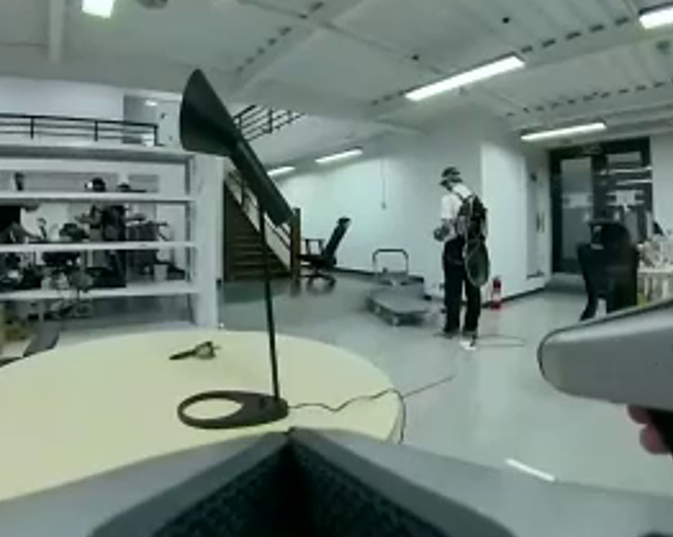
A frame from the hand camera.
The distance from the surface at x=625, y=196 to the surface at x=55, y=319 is 7.70m.
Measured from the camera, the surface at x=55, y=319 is 3.31m away.
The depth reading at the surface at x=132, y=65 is 3.34m.
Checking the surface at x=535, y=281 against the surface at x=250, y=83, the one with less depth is the surface at x=250, y=83.
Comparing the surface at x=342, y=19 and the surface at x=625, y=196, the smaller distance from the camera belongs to the surface at x=342, y=19.
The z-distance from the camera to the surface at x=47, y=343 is 1.12m.
